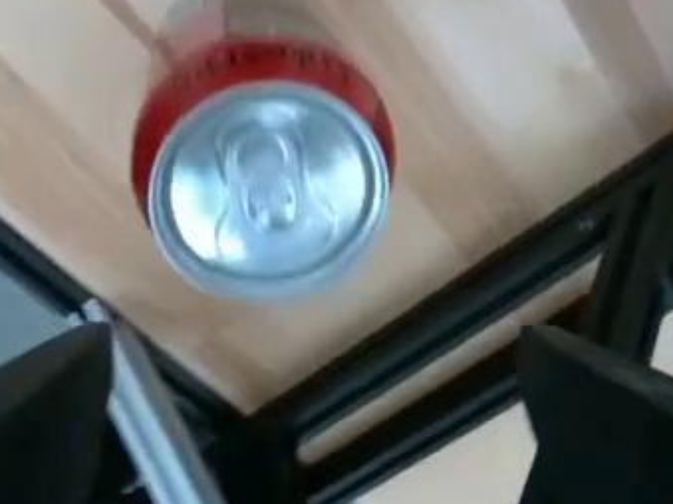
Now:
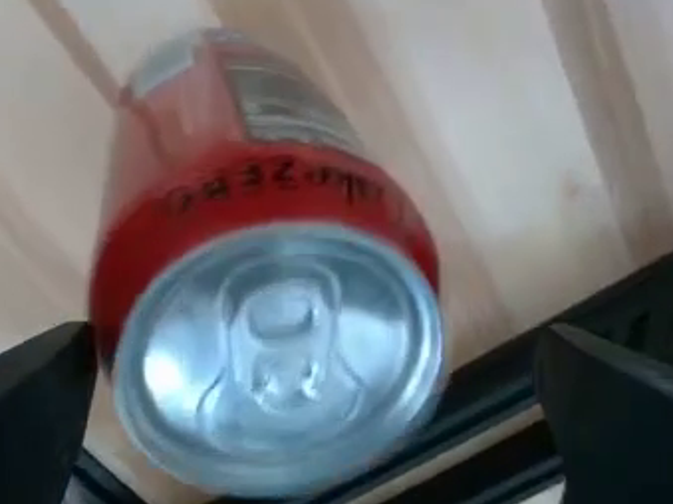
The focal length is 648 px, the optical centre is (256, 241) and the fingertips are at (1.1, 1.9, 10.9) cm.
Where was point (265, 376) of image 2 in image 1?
[257, 206]
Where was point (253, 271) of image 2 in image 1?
[237, 127]
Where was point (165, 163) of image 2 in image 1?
[173, 66]
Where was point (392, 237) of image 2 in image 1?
[333, 88]
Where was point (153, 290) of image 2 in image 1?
[166, 145]
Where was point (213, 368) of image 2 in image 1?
[220, 203]
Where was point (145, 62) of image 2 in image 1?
[170, 10]
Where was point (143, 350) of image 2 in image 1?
[168, 192]
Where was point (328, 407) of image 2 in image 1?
[310, 228]
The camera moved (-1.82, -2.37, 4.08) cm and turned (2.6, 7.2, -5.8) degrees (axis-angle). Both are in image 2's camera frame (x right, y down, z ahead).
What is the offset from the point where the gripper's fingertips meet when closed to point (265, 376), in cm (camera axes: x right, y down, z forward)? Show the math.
In image 1: (257, 206)
Lens distortion: small
Without the rotation = (257, 206) rotated by (-2.6, -7.2, 5.8) degrees = (177, 231)
Disparity in y = 231 - 376 = -145 px
Pixels from centre = 231 - 241 = -10 px
Depth = (focal length · move down - pixels from centre · move ahead) / disparity = (648 · (-2.37) - (-10) · 4.08) / (-145) = (-1535.76 - (-40.8)) / (-145) = -1494.96 / (-145) = 10.3 cm
Right of the camera = (x - centre x) · depth / focal length = (265 - 256) · 10.3 / 648 = 0.1 cm
Down from the camera = (y - centre y) · depth / focal length = (376 - 241) · 10.3 / 648 = 2.1 cm
From the fingertips = (right, down, depth) - fingertips = (0.1, 2.1, 10.3) - (1.1, 1.9, 10.9) = (-1.0, 0.2, -0.6) cm
Between the fingers? yes
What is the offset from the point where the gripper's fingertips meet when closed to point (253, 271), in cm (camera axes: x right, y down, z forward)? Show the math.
In image 1: (237, 127)
Lens distortion: small
Without the rotation = (237, 127) rotated by (-2.6, -7.2, 5.8) degrees = (166, 151)
Disparity in y = 151 - 271 = -120 px
Pixels from centre = 151 - 241 = -90 px
Depth = (focal length · move down - pixels from centre · move ahead) / disparity = (648 · (-2.37) - (-90) · 4.08) / (-120) = (-1535.76 - (-367.2)) / (-120) = -1168.56 / (-120) = 9.7 cm
Right of the camera = (x - centre x) · depth / focal length = (253 - 256) · 9.7 / 648 = 0.0 cm
Down from the camera = (y - centre y) · depth / focal length = (271 - 241) · 9.7 / 648 = 0.4 cm
From the fingertips = (right, down, depth) - fingertips = (0.0, 0.4, 9.7) - (1.1, 1.9, 10.9) = (-1.1, -1.5, -1.2) cm
Between the fingers? maybe
